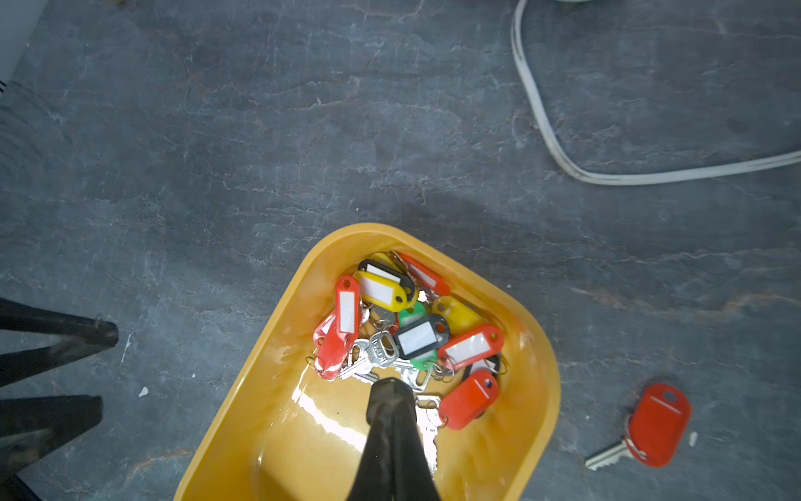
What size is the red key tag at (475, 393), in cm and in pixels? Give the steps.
Physical span ≈ 4.8 cm
Edges: (443, 422), (494, 378)
Span in pixels = √((494 − 443)² + (422 − 378)²) = 67 px
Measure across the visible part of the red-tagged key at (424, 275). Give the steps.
Physical span ≈ 3.9 cm
Edges: (405, 263), (450, 293)
Span in pixels = √((450 − 405)² + (293 − 263)²) = 54 px
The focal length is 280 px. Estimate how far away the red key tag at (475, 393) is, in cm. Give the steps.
Distance from the camera = focal length × physical span ÷ span in pixels = 280 × 4.8 ÷ 67 = 20.1 cm
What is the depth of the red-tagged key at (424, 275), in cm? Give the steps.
Distance from the camera = focal length × physical span ÷ span in pixels = 280 × 3.9 ÷ 54 = 20.2 cm
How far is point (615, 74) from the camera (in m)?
0.22
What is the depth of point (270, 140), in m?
0.27
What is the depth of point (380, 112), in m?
0.25
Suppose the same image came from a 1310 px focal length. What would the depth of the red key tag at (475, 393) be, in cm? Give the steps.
Distance from the camera = focal length × physical span ÷ span in pixels = 1310 × 4.8 ÷ 67 = 93.9 cm
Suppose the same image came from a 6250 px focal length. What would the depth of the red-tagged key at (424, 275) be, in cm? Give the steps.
Distance from the camera = focal length × physical span ÷ span in pixels = 6250 × 3.9 ÷ 54 = 451.4 cm
